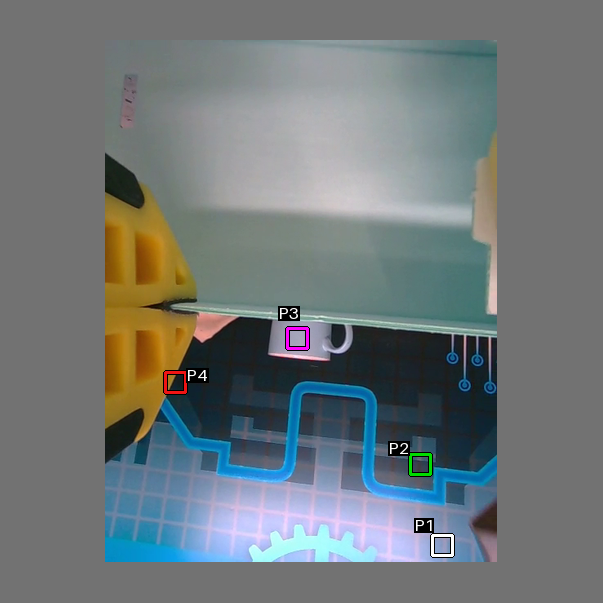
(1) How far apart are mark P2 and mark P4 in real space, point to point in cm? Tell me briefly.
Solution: The vector from mark P2 to mark P4 has a length of 40 centimeters.
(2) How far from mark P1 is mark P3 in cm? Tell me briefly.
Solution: Mark P1 lies at a distance from mark P3 of about 36 centimeters.
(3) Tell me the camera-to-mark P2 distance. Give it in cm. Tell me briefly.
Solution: The distance from the camera to mark P2 is 46 centimeters.
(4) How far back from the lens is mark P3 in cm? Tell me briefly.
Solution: The camera sees mark P3 at a depth of 39 centimeters.
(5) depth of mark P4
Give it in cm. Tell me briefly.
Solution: The estimated depth of mark P4 from the camera is 52 centimeters.
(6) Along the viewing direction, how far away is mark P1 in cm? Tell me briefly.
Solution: In camera coordinates, mark P1 has a depth of 44 centimeters.
